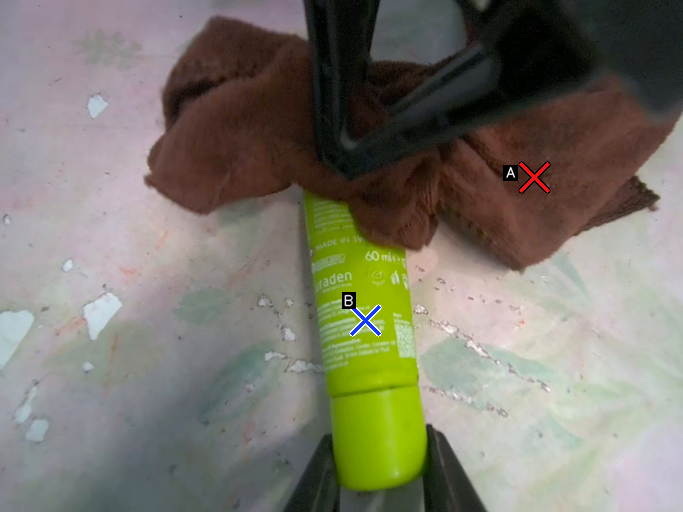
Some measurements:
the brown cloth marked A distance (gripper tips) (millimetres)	101
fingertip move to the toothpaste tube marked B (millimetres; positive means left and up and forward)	5, 36, 9
